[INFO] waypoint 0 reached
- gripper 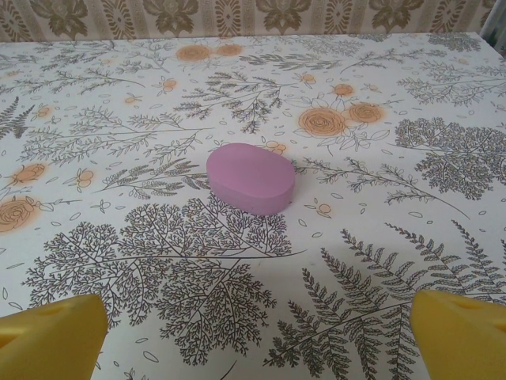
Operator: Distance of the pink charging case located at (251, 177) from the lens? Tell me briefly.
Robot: Around 19 cm.
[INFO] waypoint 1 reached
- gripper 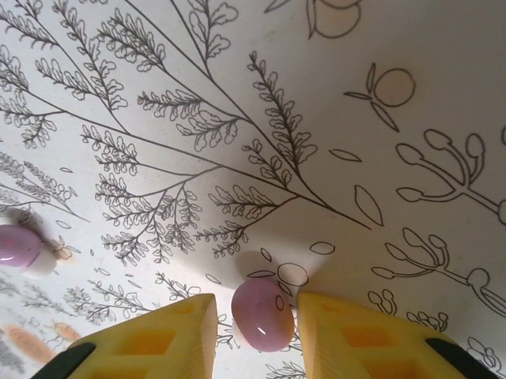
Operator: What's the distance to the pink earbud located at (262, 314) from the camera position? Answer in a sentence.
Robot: I'd estimate 8 cm.
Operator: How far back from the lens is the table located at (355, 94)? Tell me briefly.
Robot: Around 6 cm.
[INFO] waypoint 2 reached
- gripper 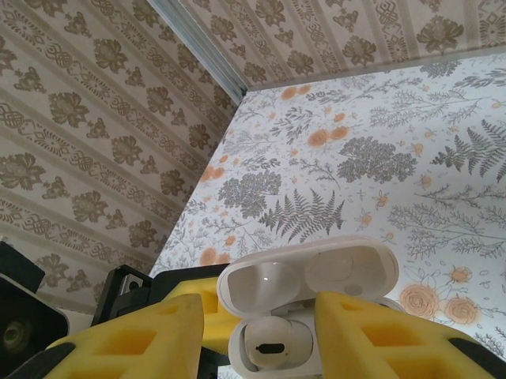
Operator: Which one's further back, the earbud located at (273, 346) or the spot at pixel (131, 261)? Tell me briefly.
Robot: Looks like the spot at pixel (131, 261).
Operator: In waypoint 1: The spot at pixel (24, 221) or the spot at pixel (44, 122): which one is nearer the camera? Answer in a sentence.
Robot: The spot at pixel (44, 122) is closest.
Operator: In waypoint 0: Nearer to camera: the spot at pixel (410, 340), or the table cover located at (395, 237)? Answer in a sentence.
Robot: I'd say the spot at pixel (410, 340).
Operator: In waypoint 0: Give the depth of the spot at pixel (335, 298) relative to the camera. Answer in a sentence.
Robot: It's 17 cm away.
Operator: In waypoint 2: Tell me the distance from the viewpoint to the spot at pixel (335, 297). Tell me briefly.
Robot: 8 cm, roughly.
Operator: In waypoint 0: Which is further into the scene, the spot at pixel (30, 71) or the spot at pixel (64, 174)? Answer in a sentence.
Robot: The spot at pixel (30, 71) is the farther one.
